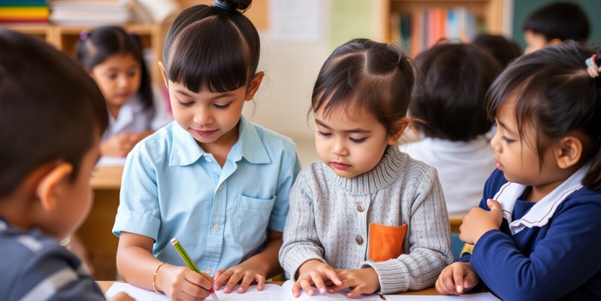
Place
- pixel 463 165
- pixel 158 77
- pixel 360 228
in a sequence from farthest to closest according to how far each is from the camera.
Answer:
pixel 158 77, pixel 463 165, pixel 360 228

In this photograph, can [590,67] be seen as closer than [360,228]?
Yes

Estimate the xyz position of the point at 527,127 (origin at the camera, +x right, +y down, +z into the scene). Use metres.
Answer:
(0.42, -0.04, 1.12)

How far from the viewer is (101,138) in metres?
0.90

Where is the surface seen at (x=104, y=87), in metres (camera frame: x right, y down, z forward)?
(-0.92, -0.29, 2.84)

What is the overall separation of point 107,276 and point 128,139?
0.77 metres

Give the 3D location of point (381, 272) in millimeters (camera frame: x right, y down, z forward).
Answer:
(157, 237, 1179)

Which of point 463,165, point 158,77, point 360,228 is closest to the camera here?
point 360,228

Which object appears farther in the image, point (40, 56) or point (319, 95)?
point (319, 95)

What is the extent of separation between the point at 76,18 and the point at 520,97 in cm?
309

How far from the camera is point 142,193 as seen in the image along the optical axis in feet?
4.32

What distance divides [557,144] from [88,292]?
84 centimetres

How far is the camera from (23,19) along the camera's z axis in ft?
11.9

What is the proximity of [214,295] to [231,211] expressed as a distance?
0.28 metres

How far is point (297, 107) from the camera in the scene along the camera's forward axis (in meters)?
4.55

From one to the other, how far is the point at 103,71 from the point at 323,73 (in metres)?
1.82

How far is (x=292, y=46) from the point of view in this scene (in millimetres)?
4496

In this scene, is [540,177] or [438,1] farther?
[438,1]

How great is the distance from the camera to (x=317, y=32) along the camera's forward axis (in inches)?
177

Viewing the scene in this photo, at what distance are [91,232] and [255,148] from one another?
5.59ft

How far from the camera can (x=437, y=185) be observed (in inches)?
51.6

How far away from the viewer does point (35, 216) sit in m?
0.81

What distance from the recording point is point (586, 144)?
1111 millimetres
